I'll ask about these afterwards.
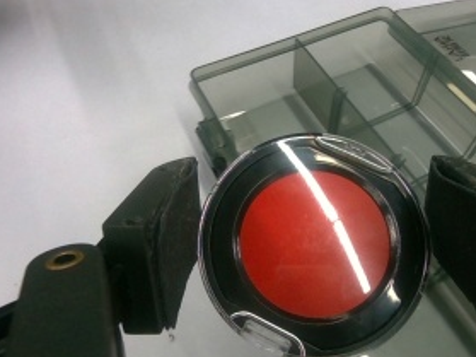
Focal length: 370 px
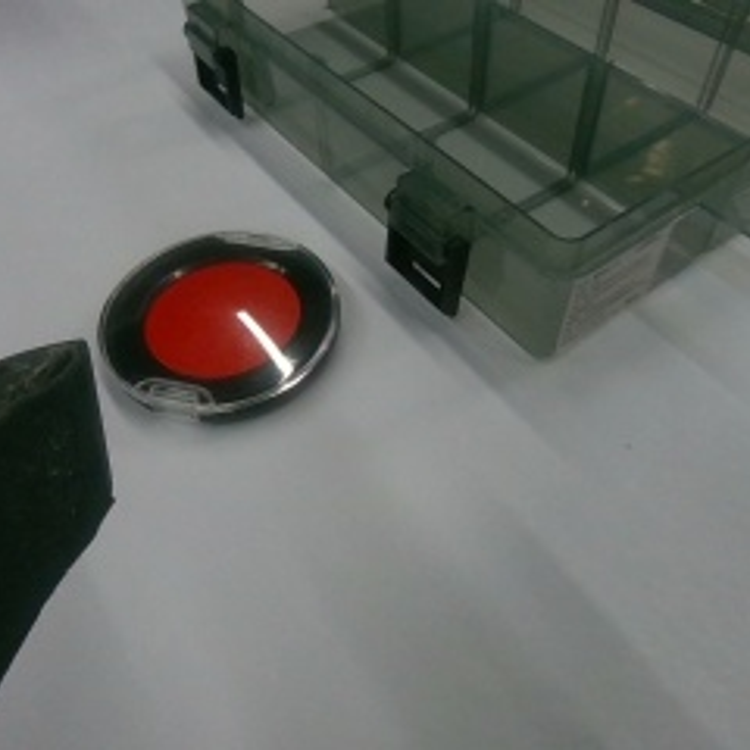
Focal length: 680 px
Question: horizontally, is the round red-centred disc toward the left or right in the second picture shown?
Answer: left

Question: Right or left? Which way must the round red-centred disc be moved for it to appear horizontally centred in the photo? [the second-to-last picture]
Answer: left

